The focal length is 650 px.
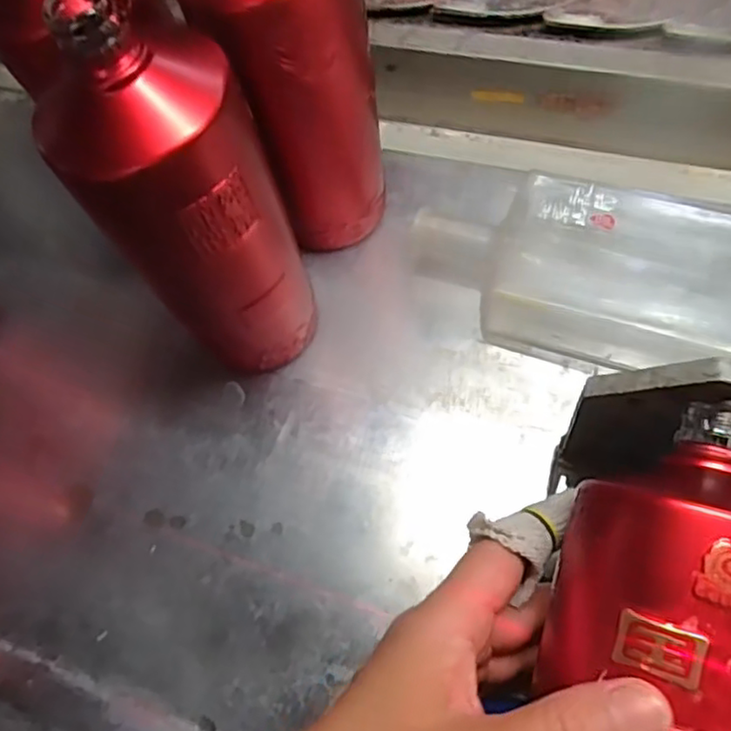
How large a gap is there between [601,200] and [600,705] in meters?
0.274

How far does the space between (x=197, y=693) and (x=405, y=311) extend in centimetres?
25.0

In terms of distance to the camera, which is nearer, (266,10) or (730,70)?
(266,10)

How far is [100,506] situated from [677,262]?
1.158 ft

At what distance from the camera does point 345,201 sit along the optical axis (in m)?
0.400

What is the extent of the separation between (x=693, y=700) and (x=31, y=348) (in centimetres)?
44.1

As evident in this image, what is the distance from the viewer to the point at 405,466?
0.369m

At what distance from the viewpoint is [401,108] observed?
506mm

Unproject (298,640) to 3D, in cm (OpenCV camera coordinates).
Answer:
(-3.5, 14.3, 33.3)

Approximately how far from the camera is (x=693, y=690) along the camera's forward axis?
0.186m

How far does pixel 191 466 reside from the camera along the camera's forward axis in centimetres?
38.9

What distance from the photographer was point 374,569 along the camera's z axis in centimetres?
34.6

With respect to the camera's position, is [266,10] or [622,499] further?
[266,10]

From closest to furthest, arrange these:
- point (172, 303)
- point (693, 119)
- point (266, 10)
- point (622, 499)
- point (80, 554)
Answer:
point (622, 499) → point (266, 10) → point (172, 303) → point (80, 554) → point (693, 119)

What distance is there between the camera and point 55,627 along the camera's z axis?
35.6cm

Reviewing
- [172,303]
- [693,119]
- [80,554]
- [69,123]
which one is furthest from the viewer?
[693,119]

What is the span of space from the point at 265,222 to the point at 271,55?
0.244 ft

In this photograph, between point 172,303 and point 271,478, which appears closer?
point 172,303

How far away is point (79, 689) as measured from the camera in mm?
339

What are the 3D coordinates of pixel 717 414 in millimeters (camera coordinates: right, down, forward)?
(128, 18, 237)

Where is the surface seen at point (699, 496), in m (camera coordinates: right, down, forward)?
(0.120, 0.047, 0.233)

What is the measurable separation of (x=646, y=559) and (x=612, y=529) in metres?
0.014

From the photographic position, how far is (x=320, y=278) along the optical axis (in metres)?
0.433
